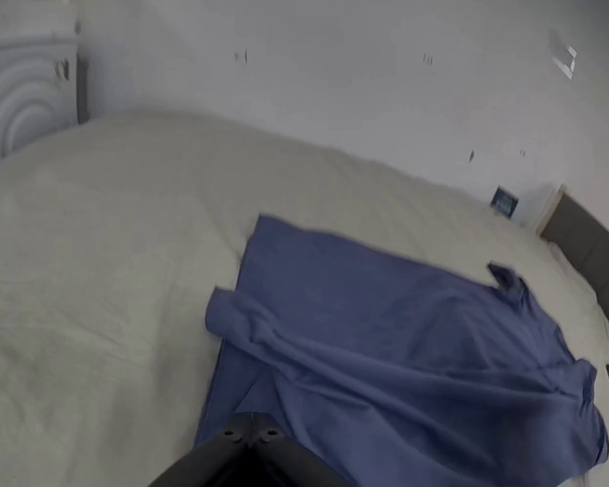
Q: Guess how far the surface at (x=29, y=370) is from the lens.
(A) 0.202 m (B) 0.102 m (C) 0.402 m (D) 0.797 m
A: B
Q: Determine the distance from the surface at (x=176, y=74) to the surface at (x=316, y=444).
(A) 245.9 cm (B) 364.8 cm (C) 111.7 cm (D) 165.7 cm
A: C
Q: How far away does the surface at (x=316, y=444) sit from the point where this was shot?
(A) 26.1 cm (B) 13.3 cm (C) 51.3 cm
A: B
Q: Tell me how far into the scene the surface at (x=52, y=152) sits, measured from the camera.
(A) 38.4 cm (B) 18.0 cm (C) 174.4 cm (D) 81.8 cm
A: A
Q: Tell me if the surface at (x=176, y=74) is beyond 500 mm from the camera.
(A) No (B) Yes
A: B
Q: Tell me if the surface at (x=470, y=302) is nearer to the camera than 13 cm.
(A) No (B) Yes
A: A
